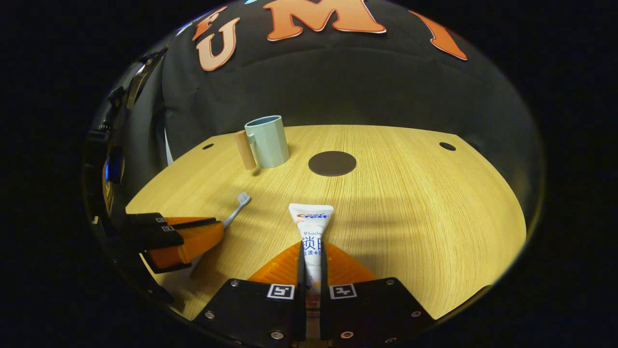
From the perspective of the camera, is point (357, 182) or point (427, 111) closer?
point (357, 182)

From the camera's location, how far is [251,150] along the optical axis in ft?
0.871

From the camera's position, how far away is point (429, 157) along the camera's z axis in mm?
262

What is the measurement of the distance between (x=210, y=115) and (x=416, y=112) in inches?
32.96

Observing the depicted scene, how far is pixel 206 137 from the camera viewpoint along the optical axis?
0.672 m

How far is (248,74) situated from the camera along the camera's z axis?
38.8 centimetres

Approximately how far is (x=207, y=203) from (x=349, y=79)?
494mm

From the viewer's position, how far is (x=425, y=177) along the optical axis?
0.710 feet

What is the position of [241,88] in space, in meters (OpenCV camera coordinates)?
(-0.256, -0.377, 0.433)

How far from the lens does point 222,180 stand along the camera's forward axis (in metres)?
0.304

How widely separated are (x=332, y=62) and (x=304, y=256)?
490 mm

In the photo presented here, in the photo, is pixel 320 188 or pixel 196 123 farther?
pixel 196 123

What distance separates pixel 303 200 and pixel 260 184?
9.7cm

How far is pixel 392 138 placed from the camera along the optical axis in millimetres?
350

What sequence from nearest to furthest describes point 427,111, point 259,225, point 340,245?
point 340,245
point 259,225
point 427,111

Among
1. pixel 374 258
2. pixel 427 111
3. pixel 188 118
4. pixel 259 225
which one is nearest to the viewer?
pixel 374 258

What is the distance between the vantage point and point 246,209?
0.727 feet

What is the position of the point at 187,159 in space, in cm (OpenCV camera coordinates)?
(-51.0, -8.8, 47.8)

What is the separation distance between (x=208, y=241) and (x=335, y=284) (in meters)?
0.147

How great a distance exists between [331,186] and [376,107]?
0.336 m

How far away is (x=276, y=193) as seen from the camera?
0.798 feet

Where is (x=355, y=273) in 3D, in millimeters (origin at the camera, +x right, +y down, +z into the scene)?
(29, 71, 81)

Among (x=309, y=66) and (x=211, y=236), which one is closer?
(x=211, y=236)
